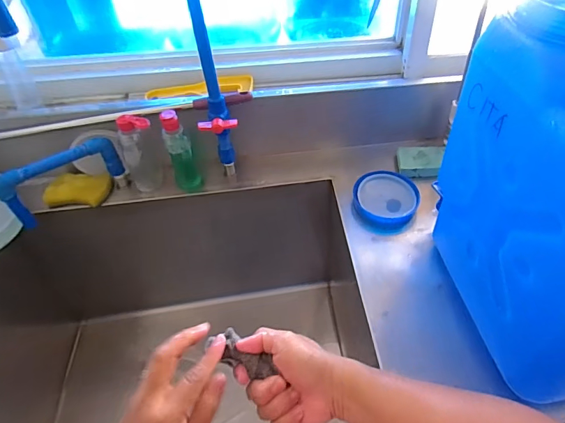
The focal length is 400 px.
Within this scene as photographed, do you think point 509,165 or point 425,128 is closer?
point 509,165

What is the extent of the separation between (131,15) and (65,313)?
33.88 inches

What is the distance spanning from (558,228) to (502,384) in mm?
266

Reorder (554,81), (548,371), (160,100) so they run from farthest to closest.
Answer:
(160,100), (548,371), (554,81)

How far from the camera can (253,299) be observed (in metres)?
1.07

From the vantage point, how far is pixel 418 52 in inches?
29.77

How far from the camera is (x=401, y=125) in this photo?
0.86 metres

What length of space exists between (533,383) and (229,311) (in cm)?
73.2

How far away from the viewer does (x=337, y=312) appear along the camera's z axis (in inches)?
38.34

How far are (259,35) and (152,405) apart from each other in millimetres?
866

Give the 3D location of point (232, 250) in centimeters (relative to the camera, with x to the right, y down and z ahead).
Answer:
(-15.1, 11.9, 137.8)

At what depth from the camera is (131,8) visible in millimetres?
1237

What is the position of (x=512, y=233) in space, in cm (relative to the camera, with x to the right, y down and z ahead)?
(25.1, 2.3, 41.4)

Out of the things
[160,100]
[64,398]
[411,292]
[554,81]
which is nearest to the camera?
[554,81]

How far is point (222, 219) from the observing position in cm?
133.6

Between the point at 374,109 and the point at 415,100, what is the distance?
9.1 cm

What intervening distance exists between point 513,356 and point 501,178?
0.22 m

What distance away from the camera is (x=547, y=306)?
0.40 metres

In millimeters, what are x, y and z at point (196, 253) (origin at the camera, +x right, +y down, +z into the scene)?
(-261, 124, 1355)

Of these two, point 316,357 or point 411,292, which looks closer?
point 316,357

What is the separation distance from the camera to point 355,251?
0.68 meters

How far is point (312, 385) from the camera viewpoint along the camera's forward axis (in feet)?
1.39

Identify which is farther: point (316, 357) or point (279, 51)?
point (279, 51)
